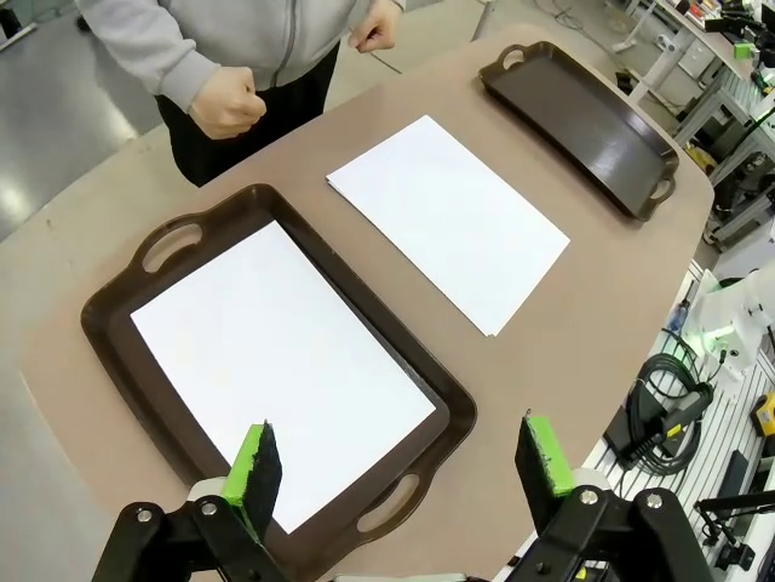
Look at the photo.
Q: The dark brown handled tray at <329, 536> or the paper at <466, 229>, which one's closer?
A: the dark brown handled tray
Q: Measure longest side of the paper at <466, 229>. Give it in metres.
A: 0.30 m
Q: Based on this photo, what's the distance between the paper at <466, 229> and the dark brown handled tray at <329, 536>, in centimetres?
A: 42 cm
